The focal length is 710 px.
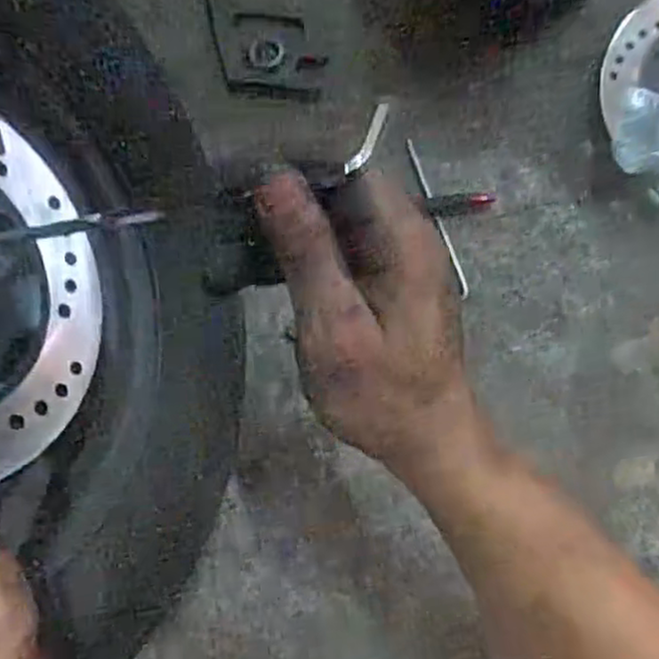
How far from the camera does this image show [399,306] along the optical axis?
0.25m

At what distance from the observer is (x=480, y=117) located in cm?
54.3

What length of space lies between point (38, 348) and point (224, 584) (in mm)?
256

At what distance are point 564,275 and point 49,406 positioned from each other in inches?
13.97

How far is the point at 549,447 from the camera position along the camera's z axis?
1.607 ft

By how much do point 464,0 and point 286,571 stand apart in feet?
1.47

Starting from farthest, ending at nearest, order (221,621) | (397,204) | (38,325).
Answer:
1. (221,621)
2. (38,325)
3. (397,204)

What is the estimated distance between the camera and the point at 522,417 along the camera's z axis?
1.645 feet

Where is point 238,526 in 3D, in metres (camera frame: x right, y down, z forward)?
(-0.067, 0.147, 0.523)

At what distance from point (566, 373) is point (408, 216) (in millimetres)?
300

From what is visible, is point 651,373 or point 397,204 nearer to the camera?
point 397,204

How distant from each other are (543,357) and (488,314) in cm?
5.2

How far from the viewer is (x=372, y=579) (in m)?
0.51

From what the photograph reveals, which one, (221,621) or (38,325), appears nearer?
(38,325)

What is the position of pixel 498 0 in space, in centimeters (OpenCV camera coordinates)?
(12.9, -24.6, 55.2)

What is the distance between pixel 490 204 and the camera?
0.53 m

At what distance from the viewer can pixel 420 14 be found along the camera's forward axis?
563mm

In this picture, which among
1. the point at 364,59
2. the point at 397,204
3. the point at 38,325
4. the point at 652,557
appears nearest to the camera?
the point at 397,204

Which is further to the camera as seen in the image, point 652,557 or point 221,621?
point 221,621

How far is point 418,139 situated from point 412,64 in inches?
2.33

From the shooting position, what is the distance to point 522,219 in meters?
0.53

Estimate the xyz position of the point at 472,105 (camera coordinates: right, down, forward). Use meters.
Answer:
(0.109, -0.167, 0.544)

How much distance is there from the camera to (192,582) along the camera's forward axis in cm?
51.9
